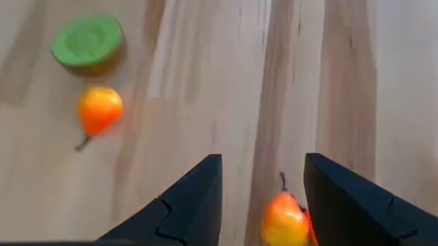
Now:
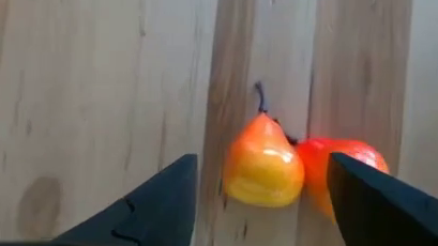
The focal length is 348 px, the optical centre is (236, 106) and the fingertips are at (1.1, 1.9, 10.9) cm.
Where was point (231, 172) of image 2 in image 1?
[265, 226]
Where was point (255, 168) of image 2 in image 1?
[280, 223]
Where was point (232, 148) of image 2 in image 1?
[266, 210]
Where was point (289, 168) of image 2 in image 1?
[300, 224]
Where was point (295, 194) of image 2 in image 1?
[304, 240]
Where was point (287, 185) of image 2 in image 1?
[299, 234]
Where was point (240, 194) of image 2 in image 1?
[271, 238]
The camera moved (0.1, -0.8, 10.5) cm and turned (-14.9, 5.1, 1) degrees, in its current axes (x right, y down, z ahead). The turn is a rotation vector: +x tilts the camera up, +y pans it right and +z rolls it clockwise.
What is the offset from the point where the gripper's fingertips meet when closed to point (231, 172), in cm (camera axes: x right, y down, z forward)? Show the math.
In image 1: (265, 226)
Lens distortion: small
Corrected for the turn = (265, 226) rotated by (14.9, -5.1, -1) degrees = (234, 131)
Parallax in y = 131 − 172 = -41 px
Pixels from centre = 131 − 106 = 25 px
Depth = (focal length × move down − pixels from centre × move ahead) / parallax = (348 × (-0.8) − 25 × 10.5) / (-41) = (-278.4 − 262.5) / (-41) = -540.9 / (-41) = 13.2 cm
Right of the camera = (x − centre x) × depth / focal length = (231 − 236) × 13.2 / 348 = -0.2 cm
Down from the camera = (y − centre y) × depth / focal length = (172 − 106) × 13.2 / 348 = 2.5 cm
Offset = (right, down, depth) − fingertips = (-0.2, 2.5, 13.2) − (1.1, 1.9, 10.9) = (-1.3, 0.6, 2.3) cm
If I closed now, would that point be between the fingertips? no
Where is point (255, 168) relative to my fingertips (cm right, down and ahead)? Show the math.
In image 1: (280, 223)
Lens distortion: small
Corrected for the turn = (280, 223) rotated by (14.9, -5.1, -1) degrees = (248, 127)
Parallax in y = 127 − 168 = -41 px
Pixels from centre = 127 − 106 = 21 px
Depth = (focal length × move down − pixels from centre × move ahead) / parallax = (348 × (-0.8) − 21 × 10.5) / (-41) = (-278.4 − 220.5) / (-41) = -498.9 / (-41) = 12.2 cm
Right of the camera = (x − centre x) × depth / focal length = (255 − 236) × 12.2 / 348 = 0.7 cm
Down from the camera = (y − centre y) × depth / focal length = (168 − 106) × 12.2 / 348 = 2.2 cm
Offset = (right, down, depth) − fingertips = (0.7, 2.2, 12.2) − (1.1, 1.9, 10.9) = (-0.4, 0.3, 1.3) cm
If I closed now, would that point be between the fingertips? maybe
